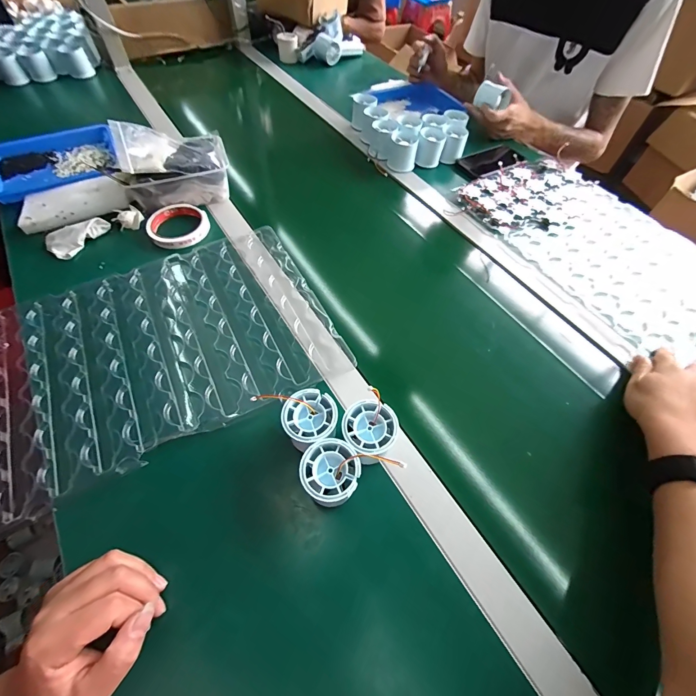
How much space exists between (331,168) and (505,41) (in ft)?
2.402

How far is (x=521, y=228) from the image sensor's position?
580 mm

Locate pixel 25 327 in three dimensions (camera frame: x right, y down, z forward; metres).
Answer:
(-0.411, -0.026, 0.429)

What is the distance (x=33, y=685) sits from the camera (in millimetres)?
222

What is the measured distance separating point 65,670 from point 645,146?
2737 millimetres

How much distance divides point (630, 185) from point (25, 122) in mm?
2634

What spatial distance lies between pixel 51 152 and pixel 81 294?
387 mm

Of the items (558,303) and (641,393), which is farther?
(558,303)

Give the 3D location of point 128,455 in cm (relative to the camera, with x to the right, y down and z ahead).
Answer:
(-22.2, 10.9, 34.0)

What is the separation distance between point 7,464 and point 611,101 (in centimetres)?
123.8

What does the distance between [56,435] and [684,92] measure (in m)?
2.799

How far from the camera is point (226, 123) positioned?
123.2 centimetres

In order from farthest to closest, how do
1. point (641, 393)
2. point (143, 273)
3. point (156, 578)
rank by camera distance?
point (143, 273)
point (641, 393)
point (156, 578)

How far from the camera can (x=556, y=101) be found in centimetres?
80.8

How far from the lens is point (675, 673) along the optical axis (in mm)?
240

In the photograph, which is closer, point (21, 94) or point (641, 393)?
point (641, 393)

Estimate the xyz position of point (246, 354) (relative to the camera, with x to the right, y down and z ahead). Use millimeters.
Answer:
(-126, 8, 417)

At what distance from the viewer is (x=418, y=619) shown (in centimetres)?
34.9

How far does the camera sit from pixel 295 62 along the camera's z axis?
0.932 m

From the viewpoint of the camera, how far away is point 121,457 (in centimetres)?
34.3

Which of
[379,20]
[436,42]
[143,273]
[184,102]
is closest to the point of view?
[143,273]

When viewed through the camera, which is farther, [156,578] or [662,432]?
[662,432]

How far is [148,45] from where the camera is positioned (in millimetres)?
848
